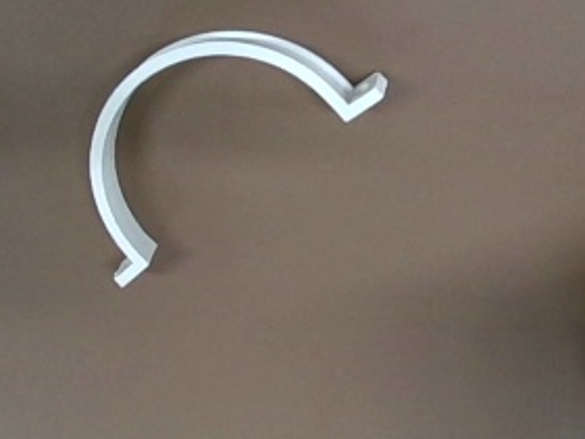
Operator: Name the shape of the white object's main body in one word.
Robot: Arc
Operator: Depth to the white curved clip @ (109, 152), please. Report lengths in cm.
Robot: 46.1
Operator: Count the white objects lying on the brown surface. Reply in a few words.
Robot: Just one
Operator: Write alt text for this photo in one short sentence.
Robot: A curved white piece with bent ends rests on a plain brown surface.
